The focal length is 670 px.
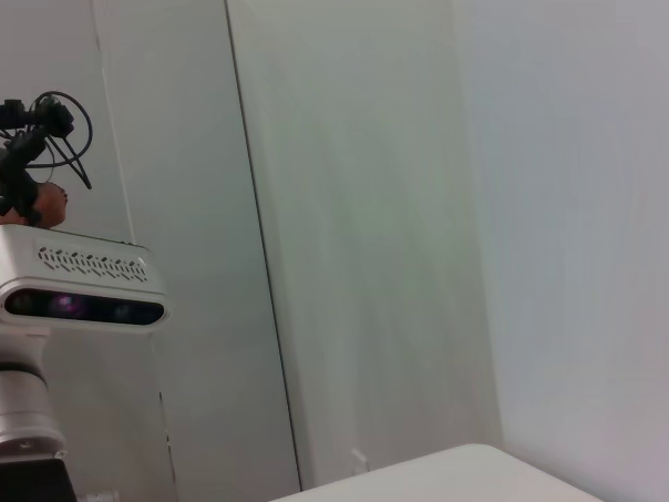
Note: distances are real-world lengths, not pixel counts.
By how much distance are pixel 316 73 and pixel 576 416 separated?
94.9cm

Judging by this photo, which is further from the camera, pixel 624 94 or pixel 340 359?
pixel 340 359

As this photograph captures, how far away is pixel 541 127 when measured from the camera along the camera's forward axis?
2.155 feet

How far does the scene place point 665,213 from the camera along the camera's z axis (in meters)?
0.547

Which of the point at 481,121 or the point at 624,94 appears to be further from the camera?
the point at 481,121

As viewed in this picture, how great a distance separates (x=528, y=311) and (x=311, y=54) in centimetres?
87.7

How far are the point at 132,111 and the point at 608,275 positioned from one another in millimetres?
1486

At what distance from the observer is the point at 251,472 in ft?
6.572

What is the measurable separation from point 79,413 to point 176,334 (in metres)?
0.331

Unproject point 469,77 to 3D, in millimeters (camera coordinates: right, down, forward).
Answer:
(149, -193, 745)

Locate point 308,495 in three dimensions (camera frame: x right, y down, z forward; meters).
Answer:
(-0.029, 0.272, 0.751)

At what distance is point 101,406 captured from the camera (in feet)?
6.146

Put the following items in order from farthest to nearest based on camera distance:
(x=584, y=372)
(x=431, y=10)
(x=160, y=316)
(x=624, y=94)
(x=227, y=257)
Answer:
1. (x=227, y=257)
2. (x=431, y=10)
3. (x=584, y=372)
4. (x=624, y=94)
5. (x=160, y=316)

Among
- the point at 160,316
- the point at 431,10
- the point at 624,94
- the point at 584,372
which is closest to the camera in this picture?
the point at 160,316

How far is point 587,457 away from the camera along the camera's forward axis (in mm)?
682

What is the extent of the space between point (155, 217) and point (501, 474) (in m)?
1.339

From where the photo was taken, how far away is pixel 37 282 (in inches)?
14.80

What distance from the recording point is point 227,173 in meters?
1.897

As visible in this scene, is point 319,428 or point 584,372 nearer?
point 584,372

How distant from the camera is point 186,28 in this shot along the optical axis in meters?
1.842

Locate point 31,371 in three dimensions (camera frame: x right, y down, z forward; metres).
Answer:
(-0.203, 0.081, 0.456)

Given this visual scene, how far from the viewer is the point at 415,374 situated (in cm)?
124.5

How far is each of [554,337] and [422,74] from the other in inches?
20.68
